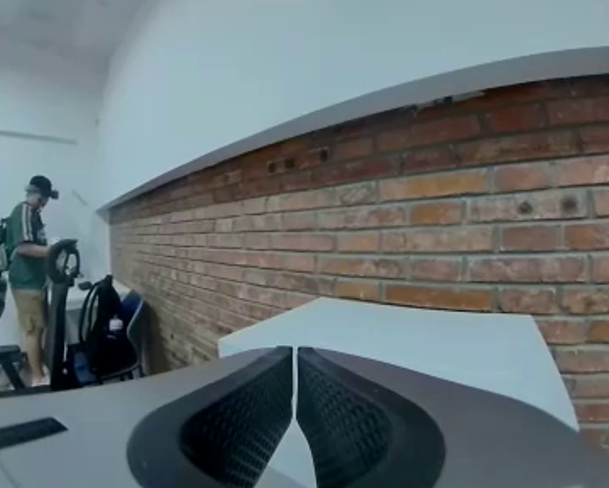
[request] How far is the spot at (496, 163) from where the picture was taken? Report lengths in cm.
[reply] 43.3 cm.
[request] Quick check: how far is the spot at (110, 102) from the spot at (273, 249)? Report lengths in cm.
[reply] 226.4 cm.
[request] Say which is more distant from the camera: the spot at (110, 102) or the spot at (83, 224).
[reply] The spot at (83, 224).
